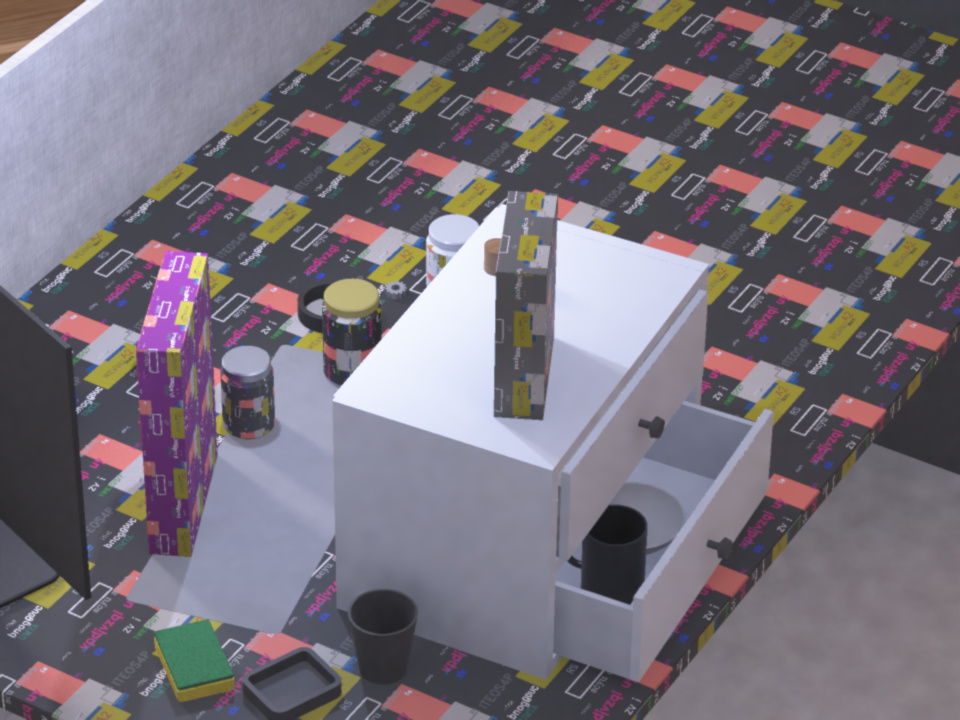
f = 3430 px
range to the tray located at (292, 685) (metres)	4.13
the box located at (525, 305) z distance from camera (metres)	3.92
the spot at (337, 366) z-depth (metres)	4.58
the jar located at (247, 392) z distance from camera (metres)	4.45
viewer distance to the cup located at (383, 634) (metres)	4.07
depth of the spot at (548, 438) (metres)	4.00
